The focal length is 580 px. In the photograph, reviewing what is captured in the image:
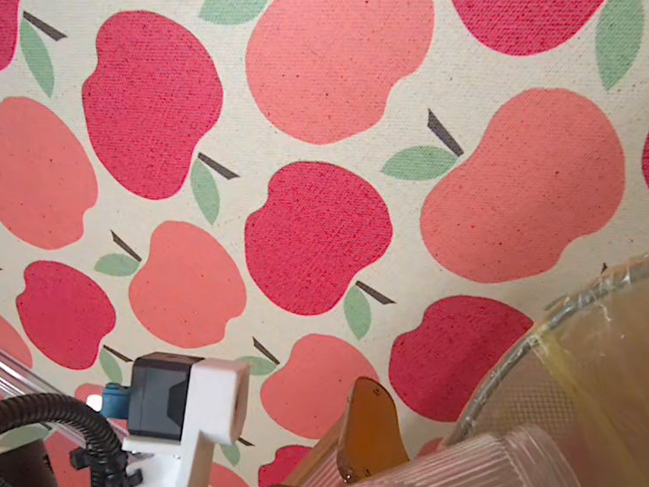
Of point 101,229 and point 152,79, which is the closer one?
point 152,79

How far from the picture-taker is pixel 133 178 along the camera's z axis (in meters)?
0.644

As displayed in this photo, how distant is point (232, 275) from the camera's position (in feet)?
2.180

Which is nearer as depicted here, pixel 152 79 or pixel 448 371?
pixel 152 79

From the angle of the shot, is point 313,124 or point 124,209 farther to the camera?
point 124,209

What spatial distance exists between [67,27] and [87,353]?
419 millimetres

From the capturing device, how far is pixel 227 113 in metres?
0.571

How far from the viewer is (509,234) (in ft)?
1.771

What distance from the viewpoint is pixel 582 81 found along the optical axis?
1.529 ft

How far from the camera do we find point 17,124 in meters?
0.657

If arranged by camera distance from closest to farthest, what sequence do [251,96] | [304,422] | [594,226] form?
[594,226], [251,96], [304,422]

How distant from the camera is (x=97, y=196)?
67.2 centimetres

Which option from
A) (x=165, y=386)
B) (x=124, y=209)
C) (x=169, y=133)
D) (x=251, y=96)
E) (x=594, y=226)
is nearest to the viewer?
(x=165, y=386)

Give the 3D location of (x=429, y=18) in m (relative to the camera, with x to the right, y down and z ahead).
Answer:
(0.083, -0.163, 0.482)

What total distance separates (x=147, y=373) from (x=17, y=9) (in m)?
0.495

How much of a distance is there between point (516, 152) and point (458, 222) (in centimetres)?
7.9

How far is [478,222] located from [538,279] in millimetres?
78

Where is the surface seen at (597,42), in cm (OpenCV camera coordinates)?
(20.4, -13.7, 45.1)

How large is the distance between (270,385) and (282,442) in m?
0.099

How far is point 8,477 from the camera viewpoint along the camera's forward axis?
22.4cm

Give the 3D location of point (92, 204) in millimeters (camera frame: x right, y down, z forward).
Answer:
(-267, -40, 680)

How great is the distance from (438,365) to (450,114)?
260mm

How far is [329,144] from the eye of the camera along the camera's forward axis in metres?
0.553
